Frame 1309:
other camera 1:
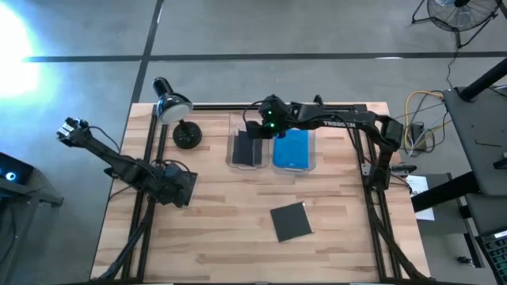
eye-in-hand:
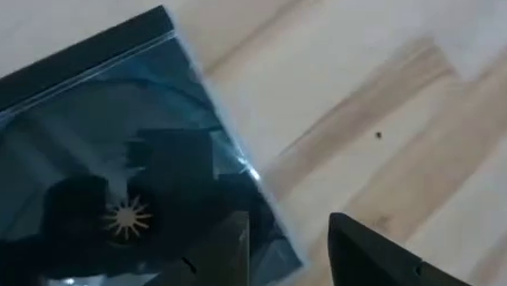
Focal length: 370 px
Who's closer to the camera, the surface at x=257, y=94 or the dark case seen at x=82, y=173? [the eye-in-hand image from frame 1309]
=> the dark case seen at x=82, y=173
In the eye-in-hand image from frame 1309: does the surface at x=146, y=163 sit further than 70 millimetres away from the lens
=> yep
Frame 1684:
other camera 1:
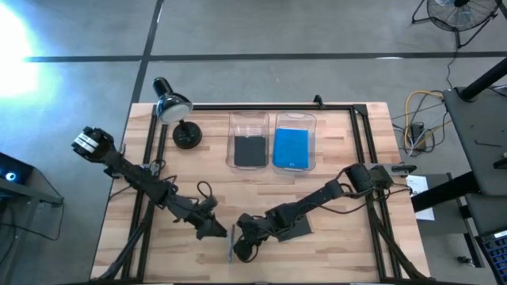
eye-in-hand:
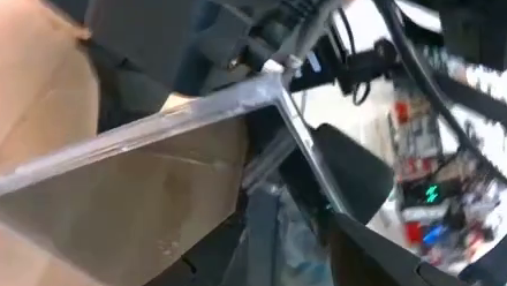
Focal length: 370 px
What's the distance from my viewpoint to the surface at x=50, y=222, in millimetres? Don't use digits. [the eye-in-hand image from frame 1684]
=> one hundred seventy-eight millimetres
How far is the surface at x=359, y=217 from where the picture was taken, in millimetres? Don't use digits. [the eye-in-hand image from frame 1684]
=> one hundred forty-seven millimetres
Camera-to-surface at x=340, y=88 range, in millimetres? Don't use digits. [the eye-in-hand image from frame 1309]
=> one hundred ninety-eight millimetres
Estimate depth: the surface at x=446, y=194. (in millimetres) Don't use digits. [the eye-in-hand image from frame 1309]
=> two hundred twelve millimetres
